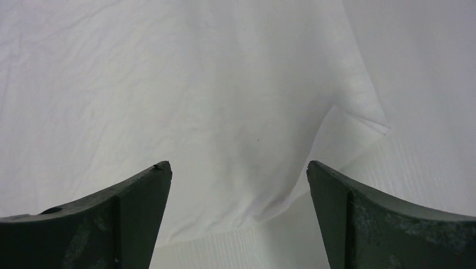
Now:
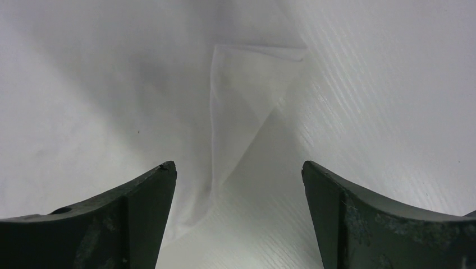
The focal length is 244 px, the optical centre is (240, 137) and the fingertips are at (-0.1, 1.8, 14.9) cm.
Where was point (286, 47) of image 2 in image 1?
[377, 123]
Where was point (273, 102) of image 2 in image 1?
[358, 153]
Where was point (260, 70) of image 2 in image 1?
[355, 130]
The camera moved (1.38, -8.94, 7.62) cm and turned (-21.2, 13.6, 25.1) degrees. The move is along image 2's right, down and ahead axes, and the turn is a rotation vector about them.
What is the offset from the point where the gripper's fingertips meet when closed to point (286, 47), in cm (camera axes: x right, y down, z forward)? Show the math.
In image 1: (377, 123)
Lens distortion: small
With the camera's turn undone = (377, 123) rotated by (21.2, -13.6, -25.1) degrees = (284, -15)
Disparity in y = -15 - 47 = -62 px
Pixels from centre = -15 - 137 = -152 px
Depth = (focal length · move down - pixels from centre · move ahead) / disparity = (244 · (-8.94) - (-152) · 7.62) / (-62) = (-2181.36 - (-1158.24)) / (-62) = -1023.12 / (-62) = 16.5 cm
Right of the camera = (x - centre x) · depth / focal length = (286 - 240) · 16.5 / 244 = 3.1 cm
Down from the camera = (y - centre y) · depth / focal length = (47 - 137) · 16.5 / 244 = -6.1 cm
From the fingertips = (right, down, depth) - fingertips = (3.1, -6.1, 16.5) - (-0.1, 1.8, 14.9) = (3.2, -7.9, 1.6) cm
Between the fingers? no
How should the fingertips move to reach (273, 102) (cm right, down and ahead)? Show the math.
In image 1: (358, 153)
Lens distortion: small
With the camera's turn undone = (358, 153) rotated by (21.2, -13.6, -25.1) degrees = (276, 25)
Disparity in y = 25 - 102 = -77 px
Pixels from centre = 25 - 137 = -112 px
Depth = (focal length · move down - pixels from centre · move ahead) / disparity = (244 · (-8.94) - (-112) · 7.62) / (-77) = (-2181.36 - (-853.44)) / (-77) = -1327.92 / (-77) = 17.2 cm
Right of the camera = (x - centre x) · depth / focal length = (273 - 240) · 17.2 / 244 = 2.3 cm
Down from the camera = (y - centre y) · depth / focal length = (102 - 137) · 17.2 / 244 = -2.5 cm
From the fingertips = (right, down, depth) - fingertips = (2.3, -2.5, 17.2) - (-0.1, 1.8, 14.9) = (2.4, -4.3, 2.3) cm
Between the fingers? no
